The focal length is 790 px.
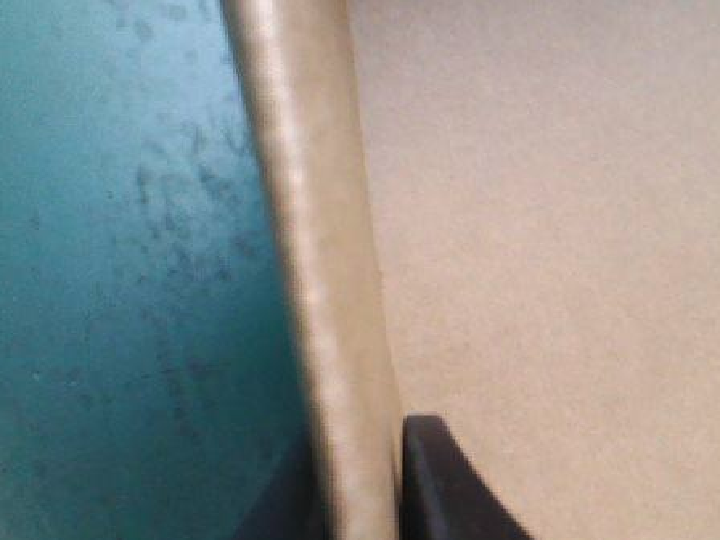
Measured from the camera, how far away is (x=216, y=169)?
236mm

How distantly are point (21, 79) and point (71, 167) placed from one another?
0.093 feet

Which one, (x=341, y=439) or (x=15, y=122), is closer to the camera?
(x=341, y=439)

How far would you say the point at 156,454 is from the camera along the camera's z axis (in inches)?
9.11

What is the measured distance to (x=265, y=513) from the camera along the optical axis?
0.09 m

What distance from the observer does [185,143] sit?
235 mm

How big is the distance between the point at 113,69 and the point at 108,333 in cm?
7.7

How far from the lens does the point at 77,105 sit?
23.1cm

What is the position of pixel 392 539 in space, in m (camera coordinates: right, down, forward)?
(0.004, 0.031, 0.092)

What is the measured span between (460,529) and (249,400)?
158 mm

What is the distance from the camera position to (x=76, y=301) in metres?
0.23

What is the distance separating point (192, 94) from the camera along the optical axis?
235 millimetres

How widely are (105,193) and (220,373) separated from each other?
0.06m

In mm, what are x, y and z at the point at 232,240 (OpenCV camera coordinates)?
(-38, -9, 237)

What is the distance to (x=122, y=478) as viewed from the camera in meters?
0.23

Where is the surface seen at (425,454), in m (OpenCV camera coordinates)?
(0.008, 0.024, 0.102)

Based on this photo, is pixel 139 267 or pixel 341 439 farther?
pixel 139 267

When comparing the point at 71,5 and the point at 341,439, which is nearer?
the point at 341,439

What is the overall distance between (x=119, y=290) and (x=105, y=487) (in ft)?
0.19

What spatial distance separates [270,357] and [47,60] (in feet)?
0.35

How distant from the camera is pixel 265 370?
0.776 feet
